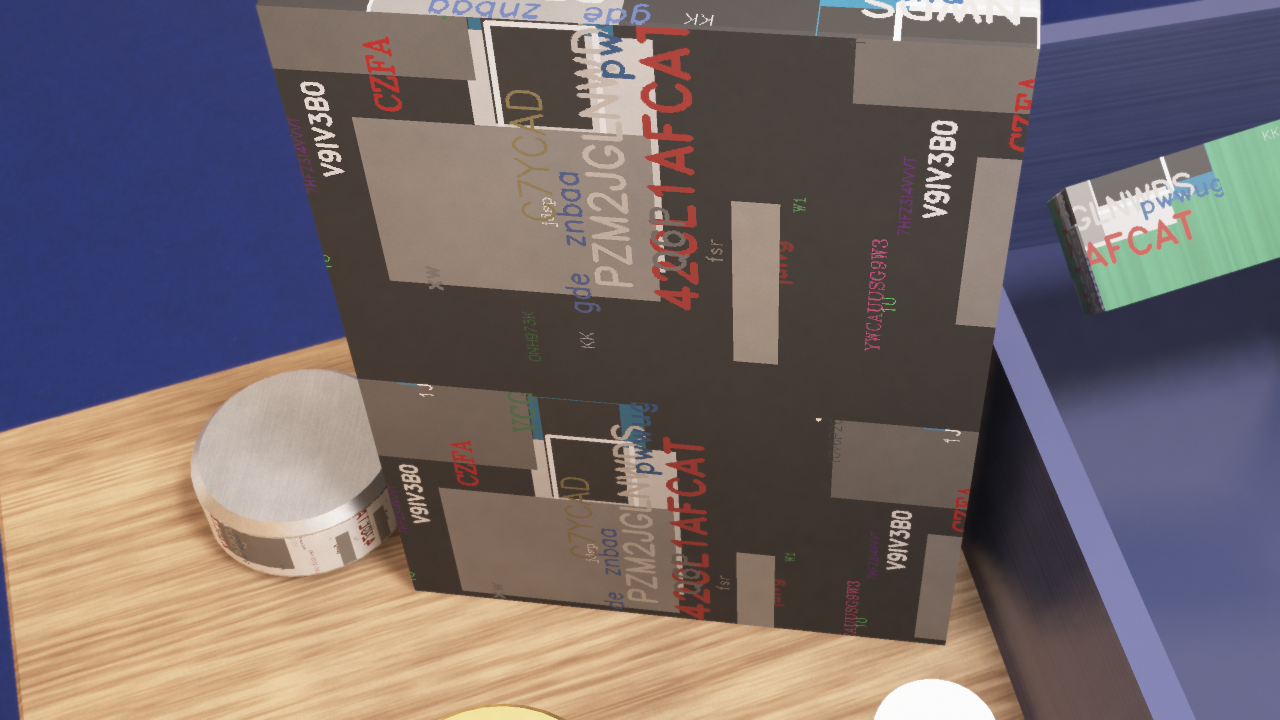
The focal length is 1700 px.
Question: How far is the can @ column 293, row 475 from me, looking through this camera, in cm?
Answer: Roughly 66.3 centimetres.

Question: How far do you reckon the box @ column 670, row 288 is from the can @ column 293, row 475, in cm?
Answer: It's about 21.9 centimetres.

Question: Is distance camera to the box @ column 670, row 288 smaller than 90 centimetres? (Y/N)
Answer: Y

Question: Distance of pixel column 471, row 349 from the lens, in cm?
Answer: Roughly 54.8 centimetres from the viewpoint.

